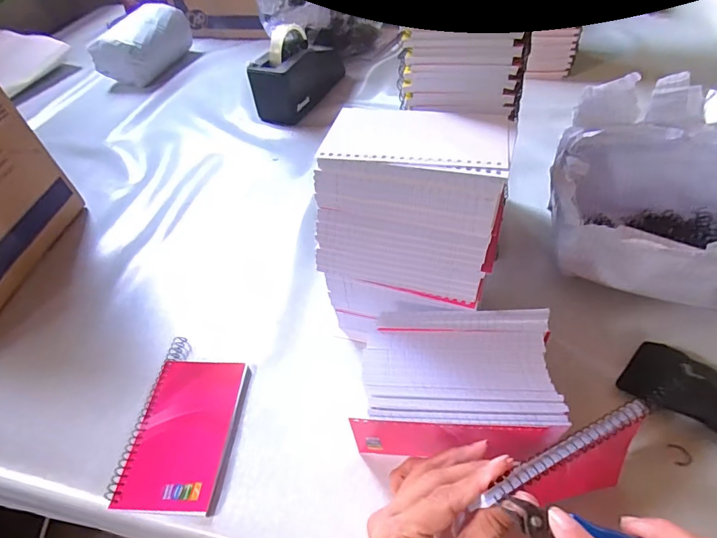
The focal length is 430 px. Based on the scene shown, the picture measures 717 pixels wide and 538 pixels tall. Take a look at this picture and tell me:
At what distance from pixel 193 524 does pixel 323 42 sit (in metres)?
0.75

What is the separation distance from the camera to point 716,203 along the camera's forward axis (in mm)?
460

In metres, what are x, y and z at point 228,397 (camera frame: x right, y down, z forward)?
(-0.119, 0.118, 0.396)

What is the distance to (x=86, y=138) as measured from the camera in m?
0.73

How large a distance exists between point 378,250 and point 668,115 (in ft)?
1.12

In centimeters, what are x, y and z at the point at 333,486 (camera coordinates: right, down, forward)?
(-1.9, 17.1, 34.0)

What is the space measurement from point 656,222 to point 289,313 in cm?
41.9

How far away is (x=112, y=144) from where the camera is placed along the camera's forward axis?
0.72 meters

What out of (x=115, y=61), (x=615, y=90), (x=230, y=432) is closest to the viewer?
(x=230, y=432)

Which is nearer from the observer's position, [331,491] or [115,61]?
[331,491]

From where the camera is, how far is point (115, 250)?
1.801 feet

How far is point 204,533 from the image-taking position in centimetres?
32.7

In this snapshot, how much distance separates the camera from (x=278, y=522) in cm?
32.6

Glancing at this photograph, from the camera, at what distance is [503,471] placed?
249 millimetres

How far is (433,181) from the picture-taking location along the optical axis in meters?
0.29

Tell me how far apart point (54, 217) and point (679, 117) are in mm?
730

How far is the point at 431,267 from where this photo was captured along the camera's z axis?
1.078ft

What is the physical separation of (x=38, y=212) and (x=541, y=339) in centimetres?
59.1

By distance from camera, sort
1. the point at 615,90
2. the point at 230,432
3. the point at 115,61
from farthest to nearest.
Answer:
1. the point at 115,61
2. the point at 615,90
3. the point at 230,432

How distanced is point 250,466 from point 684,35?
99.4cm

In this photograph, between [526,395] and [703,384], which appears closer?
[526,395]

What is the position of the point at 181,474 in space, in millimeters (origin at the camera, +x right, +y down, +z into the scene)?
(-144, 167, 352)

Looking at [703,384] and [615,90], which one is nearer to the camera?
[703,384]
